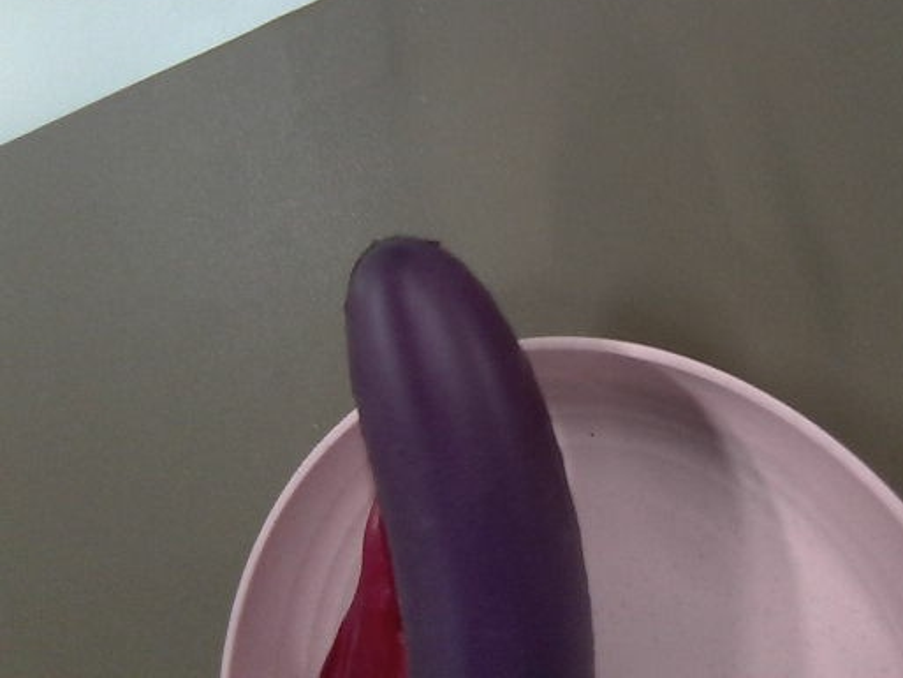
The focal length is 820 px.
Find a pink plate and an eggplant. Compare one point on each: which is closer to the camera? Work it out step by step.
Pink plate: at (748, 550), depth ≈ 19.9 cm
Eggplant: at (455, 423), depth ≈ 14.2 cm
Compare the depths: 14.2 < 19.9
Closer to the camera: eggplant
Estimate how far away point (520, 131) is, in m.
0.24
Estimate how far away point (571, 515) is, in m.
0.15
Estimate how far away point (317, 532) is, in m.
0.23
